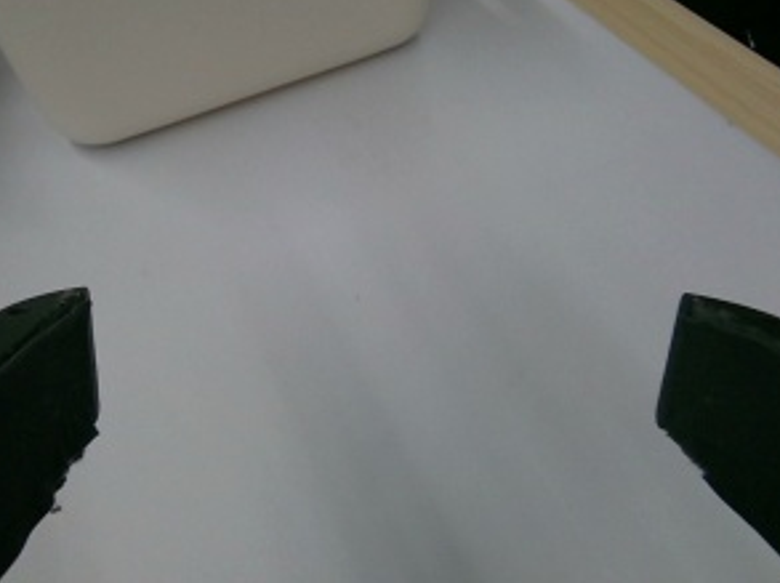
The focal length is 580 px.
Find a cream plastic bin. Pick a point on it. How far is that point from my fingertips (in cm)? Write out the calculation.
Where the fingertips would meet: pixel (364, 297), depth ≈ 11.2 cm
Cream plastic bin: pixel (147, 30), depth ≈ 27.7 cm
Forward = object depth - fingertip depth = 27.7 - 11.2 = 16.5 cm
Right of the fingertips ≈ -9.1 cm
Down from the fingertips ≈ -11.8 cm
Distance = √(forward² + right² + down²) = √(16.5² + (-9.1)² + (-11.8)²) = 22.2 cm
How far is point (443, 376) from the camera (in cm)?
24.5
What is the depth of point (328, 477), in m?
0.22
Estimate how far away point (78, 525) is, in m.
0.22
